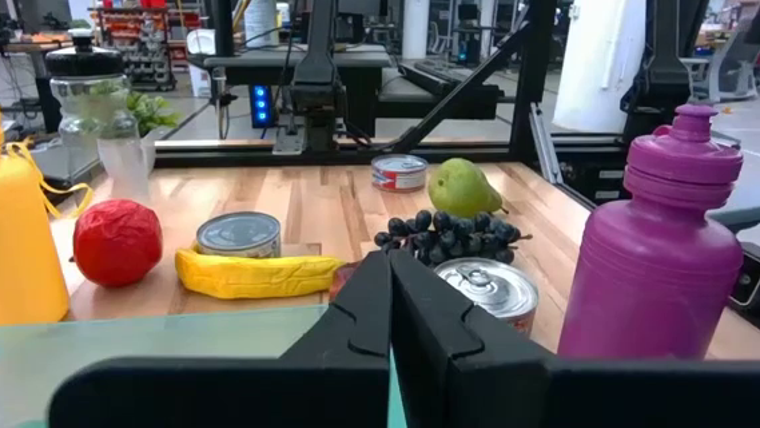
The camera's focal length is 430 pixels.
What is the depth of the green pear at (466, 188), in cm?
52.8
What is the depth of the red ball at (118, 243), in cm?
39.5
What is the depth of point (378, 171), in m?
0.650
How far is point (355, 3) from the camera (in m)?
0.999
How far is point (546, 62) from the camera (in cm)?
71.5
